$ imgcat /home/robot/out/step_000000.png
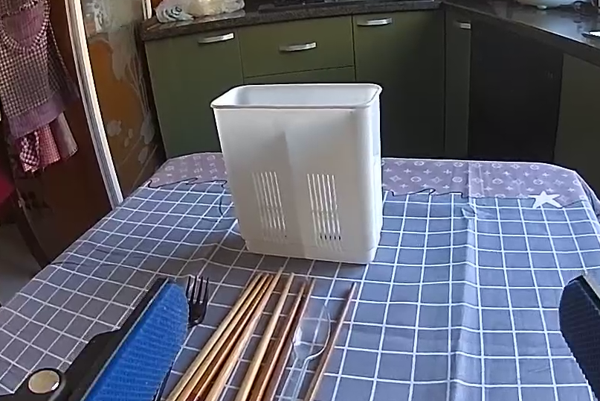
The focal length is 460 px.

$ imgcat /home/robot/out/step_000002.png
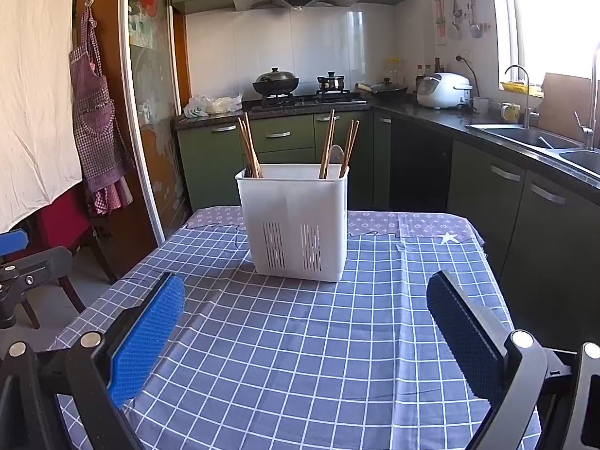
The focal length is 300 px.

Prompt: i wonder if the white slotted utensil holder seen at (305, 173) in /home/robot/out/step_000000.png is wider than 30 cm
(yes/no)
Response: no

